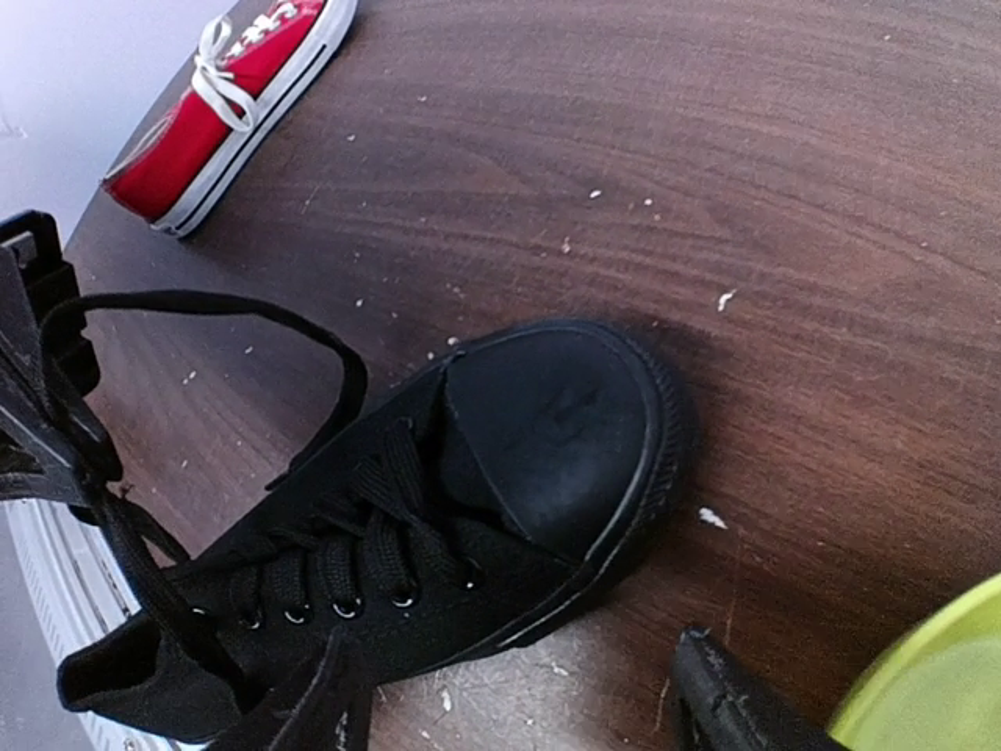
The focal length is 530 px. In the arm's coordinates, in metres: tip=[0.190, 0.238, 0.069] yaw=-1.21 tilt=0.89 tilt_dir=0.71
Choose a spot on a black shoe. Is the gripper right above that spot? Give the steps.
Black shoe: at (532, 438)
Spot straight below the gripper: (596, 630)
Gap right in the picture ~ -0.003 m
Gap up in the picture ~ 0.049 m
Picture right, in the arm's axes = (cos(yaw), sin(yaw)) = (cos(-1.21), sin(-1.21)) = (0.353, -0.936)
Picture up, in the arm's axes = (-sin(yaw), cos(yaw)) = (0.936, 0.353)
Move = gap right * picture right + gap up * picture up = -0.003 * (0.353, -0.936) + 0.049 * (0.936, 0.353) = (0.045, 0.020) m
Goal = tip + move = (0.190, 0.238) + (0.045, 0.020) = (0.235, 0.258) m
Length of the move = sqrt(0.045**2 + 0.020**2) = 0.049 m
Lined up (within 0.02 m)? 0.049 >= 0.02, so no
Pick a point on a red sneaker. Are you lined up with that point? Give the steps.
Red sneaker: at (219, 110)
Spot straight below the gripper: (596, 630)
Gap right in the picture ~ -0.205 m
Gap up in the picture ~ 0.284 m
Picture right, in the arm's axes = (cos(yaw), sin(yaw)) = (cos(-1.21), sin(-1.21)) = (0.353, -0.936)
Picture up, in the arm's axes = (-sin(yaw), cos(yaw)) = (0.936, 0.353)
Move = gap right * picture right + gap up * picture up = -0.205 * (0.353, -0.936) + 0.284 * (0.936, 0.353) = (0.193, 0.292) m
Goal = tip + move = (0.190, 0.238) + (0.193, 0.292) = (0.383, 0.530) m
Length of the move = sqrt(0.193**2 + 0.292**2) = 0.350 m
Lined up (within 0.02 m)? 0.350 >= 0.02, so no
